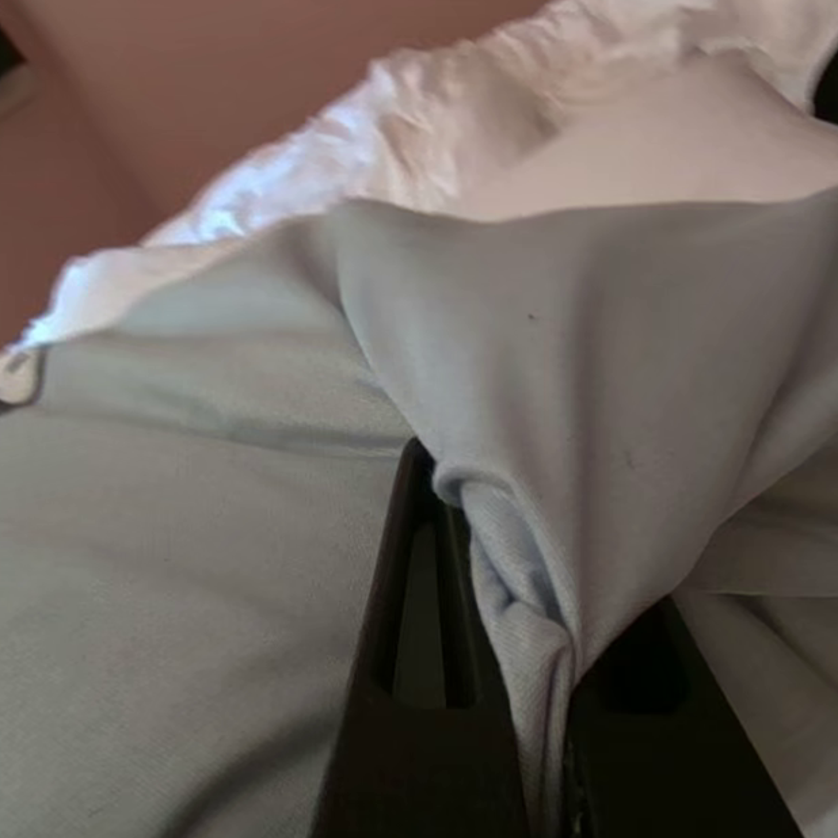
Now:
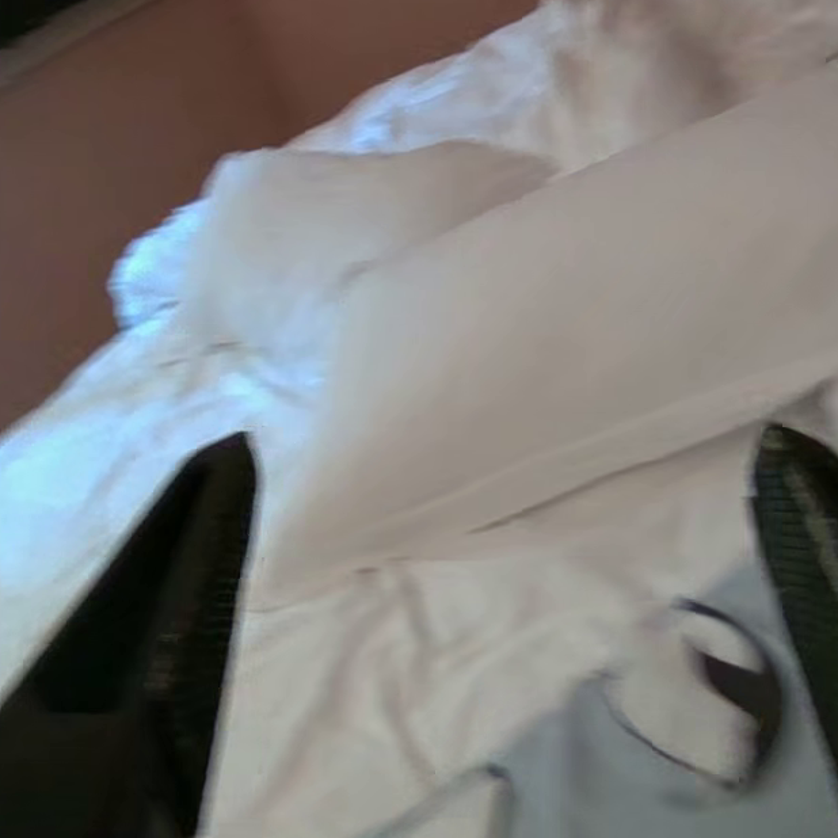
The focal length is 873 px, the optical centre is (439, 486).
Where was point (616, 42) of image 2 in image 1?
[439, 101]
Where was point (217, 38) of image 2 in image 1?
[66, 148]
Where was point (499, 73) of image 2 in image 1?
[337, 145]
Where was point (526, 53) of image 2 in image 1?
[362, 122]
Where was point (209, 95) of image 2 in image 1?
[65, 205]
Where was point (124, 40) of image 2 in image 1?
out of view
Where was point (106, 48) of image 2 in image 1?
out of view
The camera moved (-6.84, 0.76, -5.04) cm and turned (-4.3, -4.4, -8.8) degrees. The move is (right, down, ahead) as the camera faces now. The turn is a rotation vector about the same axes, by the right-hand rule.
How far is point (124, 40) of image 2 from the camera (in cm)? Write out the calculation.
Same point in image 1: out of view, so can't triangulate
Estimated depth ≈ 258.6 cm
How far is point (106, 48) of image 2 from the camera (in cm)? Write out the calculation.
Same point in image 1: out of view, so can't triangulate
Estimated depth ≈ 255.4 cm
